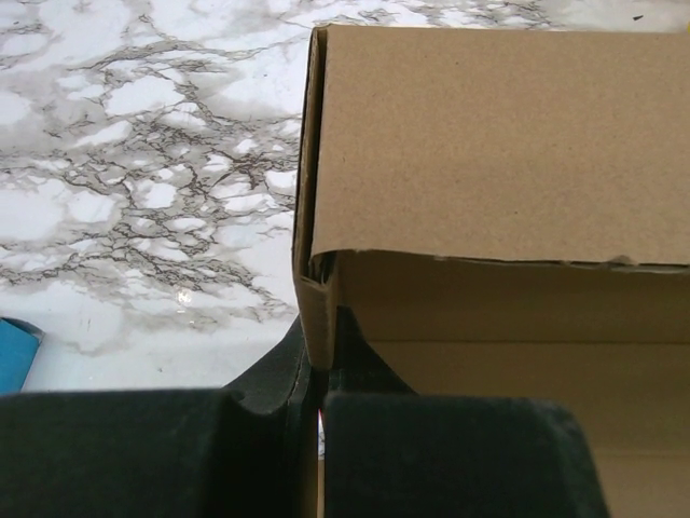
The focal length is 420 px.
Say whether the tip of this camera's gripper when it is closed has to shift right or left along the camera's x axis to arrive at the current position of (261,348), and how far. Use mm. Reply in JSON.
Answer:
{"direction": "left", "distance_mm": 43}

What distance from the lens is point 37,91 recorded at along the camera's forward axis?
326 mm

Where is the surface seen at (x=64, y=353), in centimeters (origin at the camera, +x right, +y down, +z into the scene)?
(-16.0, 5.0, 23.6)

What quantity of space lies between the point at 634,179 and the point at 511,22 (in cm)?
36.8

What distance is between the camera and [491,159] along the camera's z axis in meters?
0.08

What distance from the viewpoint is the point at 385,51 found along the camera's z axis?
8.4 cm

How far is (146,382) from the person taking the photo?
230mm

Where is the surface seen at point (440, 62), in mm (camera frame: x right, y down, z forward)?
(18, -40, 83)

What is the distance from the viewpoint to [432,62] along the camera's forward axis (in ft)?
0.27

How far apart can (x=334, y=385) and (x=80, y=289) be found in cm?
23.5

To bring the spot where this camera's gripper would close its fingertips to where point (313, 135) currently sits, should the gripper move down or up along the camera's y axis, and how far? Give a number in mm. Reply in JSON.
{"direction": "up", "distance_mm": 43}

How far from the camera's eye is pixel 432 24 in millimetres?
367

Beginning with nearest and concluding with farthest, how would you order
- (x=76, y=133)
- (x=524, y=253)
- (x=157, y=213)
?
(x=524, y=253) < (x=157, y=213) < (x=76, y=133)

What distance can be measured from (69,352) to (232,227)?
0.12 meters

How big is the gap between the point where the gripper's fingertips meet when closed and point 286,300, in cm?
10.7

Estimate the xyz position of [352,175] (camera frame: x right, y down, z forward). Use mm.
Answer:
(1, -16, 74)

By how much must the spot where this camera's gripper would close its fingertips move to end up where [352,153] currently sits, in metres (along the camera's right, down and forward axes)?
(0.007, -0.038, -0.074)

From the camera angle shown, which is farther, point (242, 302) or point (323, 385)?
point (242, 302)

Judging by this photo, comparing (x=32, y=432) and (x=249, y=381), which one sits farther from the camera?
(x=249, y=381)

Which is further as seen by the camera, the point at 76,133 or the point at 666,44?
the point at 76,133

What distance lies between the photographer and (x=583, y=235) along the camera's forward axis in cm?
7.1

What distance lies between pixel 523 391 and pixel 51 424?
240 mm

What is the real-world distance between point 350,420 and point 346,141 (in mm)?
56

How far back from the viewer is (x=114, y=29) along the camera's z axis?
0.36 meters

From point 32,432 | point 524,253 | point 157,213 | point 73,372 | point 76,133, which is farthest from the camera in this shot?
point 76,133

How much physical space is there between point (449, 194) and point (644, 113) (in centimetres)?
4.3

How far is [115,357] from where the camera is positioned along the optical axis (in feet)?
0.77
